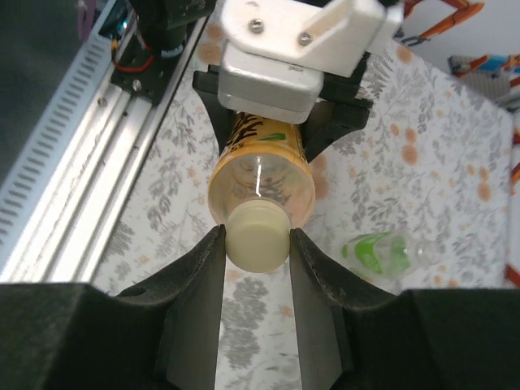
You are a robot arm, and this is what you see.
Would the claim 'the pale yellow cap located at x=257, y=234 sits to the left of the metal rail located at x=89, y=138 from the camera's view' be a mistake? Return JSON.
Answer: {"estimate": "yes"}
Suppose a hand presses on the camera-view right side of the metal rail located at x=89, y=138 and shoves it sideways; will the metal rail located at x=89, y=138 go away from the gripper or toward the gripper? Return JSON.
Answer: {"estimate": "away from the gripper"}
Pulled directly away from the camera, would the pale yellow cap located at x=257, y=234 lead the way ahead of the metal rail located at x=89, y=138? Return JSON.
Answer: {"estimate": "no"}
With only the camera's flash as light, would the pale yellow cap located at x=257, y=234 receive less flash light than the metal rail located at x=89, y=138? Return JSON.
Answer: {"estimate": "no"}
